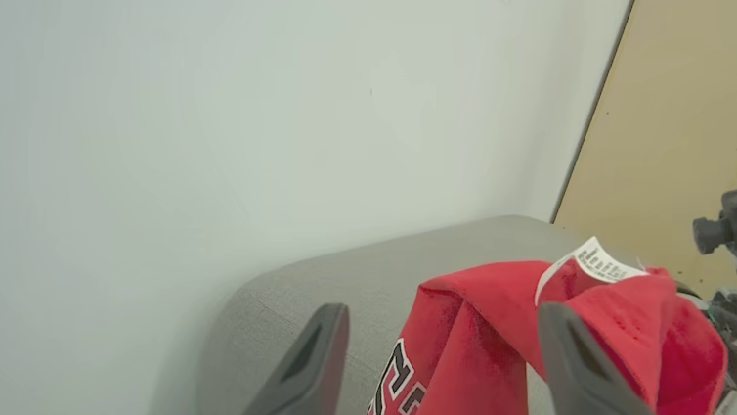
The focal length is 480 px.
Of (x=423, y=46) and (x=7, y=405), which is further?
(x=423, y=46)

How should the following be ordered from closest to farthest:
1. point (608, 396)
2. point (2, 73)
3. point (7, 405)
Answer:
point (608, 396) → point (2, 73) → point (7, 405)

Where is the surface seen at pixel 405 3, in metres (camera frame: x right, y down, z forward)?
(0.058, -0.310, 0.761)

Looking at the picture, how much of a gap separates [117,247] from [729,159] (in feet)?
5.573

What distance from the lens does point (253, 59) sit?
1.989ft

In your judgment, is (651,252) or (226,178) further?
(651,252)

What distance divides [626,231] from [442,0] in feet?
4.060

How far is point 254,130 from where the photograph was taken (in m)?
0.645

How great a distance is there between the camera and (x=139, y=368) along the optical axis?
0.651 m

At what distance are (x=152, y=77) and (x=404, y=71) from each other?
0.412 m

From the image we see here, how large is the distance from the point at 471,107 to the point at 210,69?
602mm

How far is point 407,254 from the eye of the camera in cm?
77.9

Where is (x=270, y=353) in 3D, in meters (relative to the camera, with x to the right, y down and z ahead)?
(-0.113, 0.171, 0.570)

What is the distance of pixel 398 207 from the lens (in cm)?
95.9

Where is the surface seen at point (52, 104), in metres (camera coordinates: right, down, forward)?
(-0.275, -0.089, 0.473)

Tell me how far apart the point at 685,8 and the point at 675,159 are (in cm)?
49.8

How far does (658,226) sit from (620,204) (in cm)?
15.7

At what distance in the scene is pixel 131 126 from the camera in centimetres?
53.2

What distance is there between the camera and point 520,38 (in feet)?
3.534

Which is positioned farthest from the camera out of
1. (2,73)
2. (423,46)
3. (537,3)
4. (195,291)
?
(537,3)

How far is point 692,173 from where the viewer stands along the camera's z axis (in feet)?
4.911

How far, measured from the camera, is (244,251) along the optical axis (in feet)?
2.326
